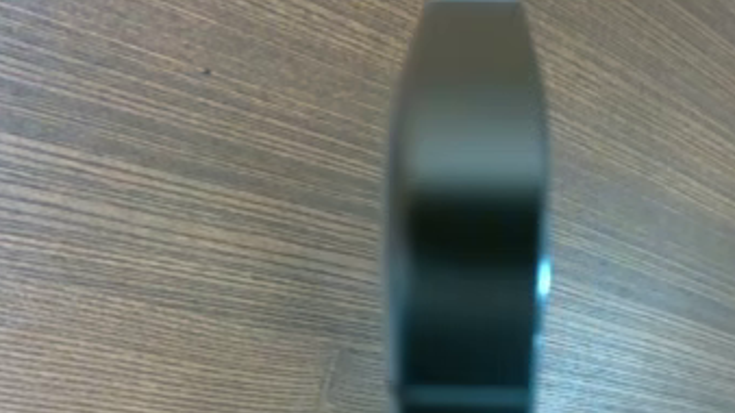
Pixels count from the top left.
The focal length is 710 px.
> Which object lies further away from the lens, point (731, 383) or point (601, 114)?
point (731, 383)
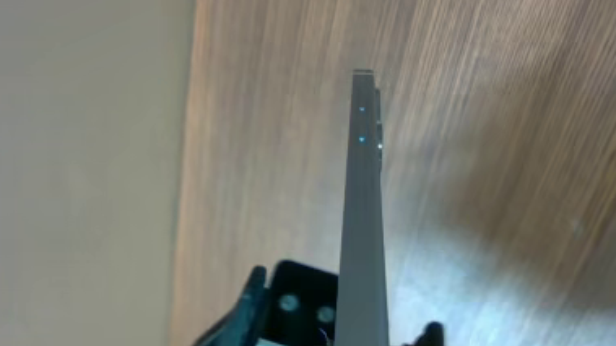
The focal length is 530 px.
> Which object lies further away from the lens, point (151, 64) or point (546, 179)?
point (151, 64)
